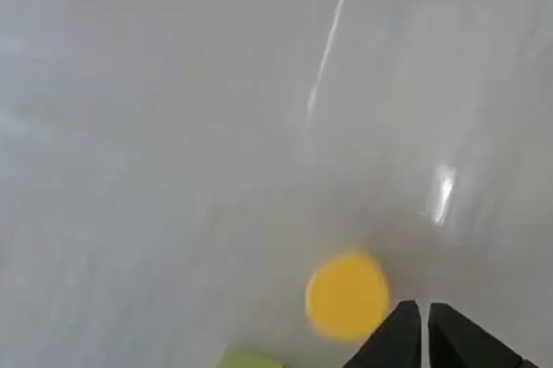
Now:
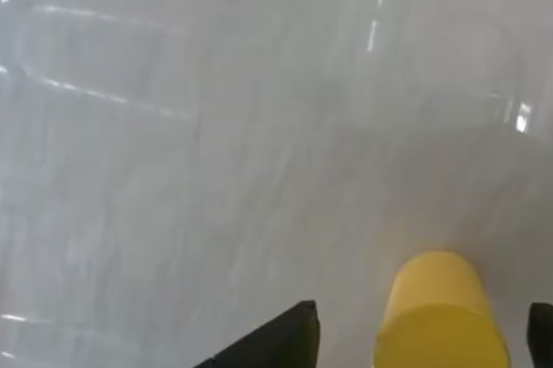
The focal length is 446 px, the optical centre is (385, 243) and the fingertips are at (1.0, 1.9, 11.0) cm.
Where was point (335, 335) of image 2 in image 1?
[273, 310]
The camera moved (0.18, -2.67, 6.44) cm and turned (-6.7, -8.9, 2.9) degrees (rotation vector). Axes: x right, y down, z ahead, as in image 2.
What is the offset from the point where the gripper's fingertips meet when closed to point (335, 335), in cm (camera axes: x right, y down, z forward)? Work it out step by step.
Same point in image 1: (273, 310)
Lens distortion: small
Corrected for the turn = (273, 310) rotated by (6.7, 8.9, -2.9) degrees = (347, 260)
Shift in y = 260 − 335 = -75 px
Pixels from centre = 260 − 243 = 17 px
Depth = (focal length × move down − pixels from centre × move ahead) / shift = (446 × (-2.67) − 17 × 6.44) / (-75) = (-1190.82 − 109.48) / (-75) = -1300.3 / (-75) = 17.3 cm
Right of the camera = (x − centre x) × depth / focal length = (335 − 385) × 17.3 / 446 = -1.9 cm
Down from the camera = (y − centre y) × depth / focal length = (335 − 243) × 17.3 / 446 = 3.6 cm
From the fingertips = (right, down, depth) − fingertips = (-1.9, 3.6, 17.3) − (1.0, 1.9, 11.0) = (-2.9, 1.7, 6.3) cm
Is that point where the fingertips would close? no
